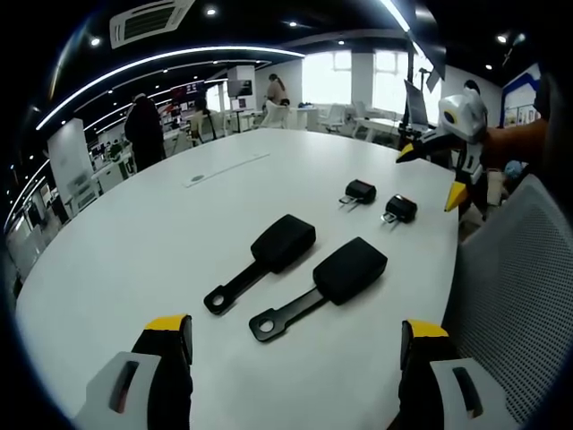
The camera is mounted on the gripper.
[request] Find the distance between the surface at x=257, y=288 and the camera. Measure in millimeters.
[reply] 201
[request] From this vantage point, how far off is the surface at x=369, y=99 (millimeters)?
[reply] 3042
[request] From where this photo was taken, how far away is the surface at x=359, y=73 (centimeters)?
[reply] 282.0
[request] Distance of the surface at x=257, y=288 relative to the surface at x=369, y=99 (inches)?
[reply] 167.0
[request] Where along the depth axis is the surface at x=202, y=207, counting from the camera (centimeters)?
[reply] 33.3
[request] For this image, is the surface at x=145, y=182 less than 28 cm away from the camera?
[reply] No.
